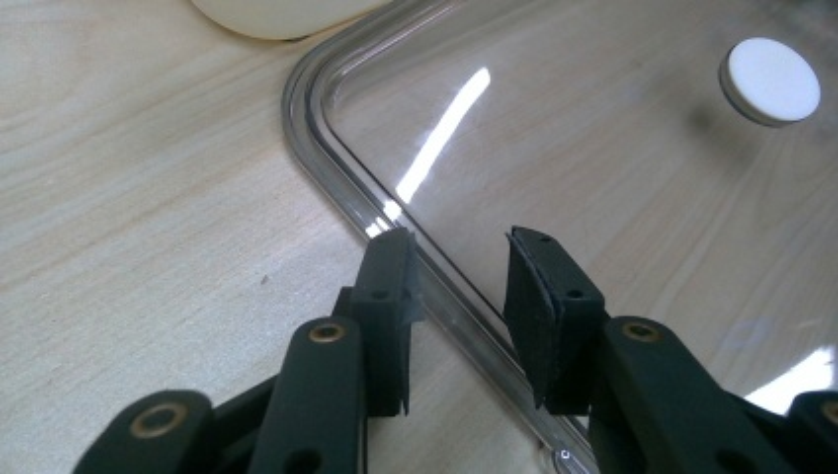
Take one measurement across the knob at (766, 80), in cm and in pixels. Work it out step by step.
Actual span ≈ 3.8 cm
Edges: (733, 47), (803, 117)
Span in the image = √((803 − 733)² + (117 − 47)²) = 99 px
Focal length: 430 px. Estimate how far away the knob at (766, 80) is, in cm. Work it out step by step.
Depth = focal length × actual span / span in the image = 430 × 3.8 / 99 = 16.5 cm
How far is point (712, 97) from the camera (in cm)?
19.0
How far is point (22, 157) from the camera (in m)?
0.104
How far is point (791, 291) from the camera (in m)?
0.153
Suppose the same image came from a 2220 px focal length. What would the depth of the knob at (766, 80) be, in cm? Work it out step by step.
Depth = focal length × actual span / span in the image = 2220 × 3.8 / 99 = 85.2 cm
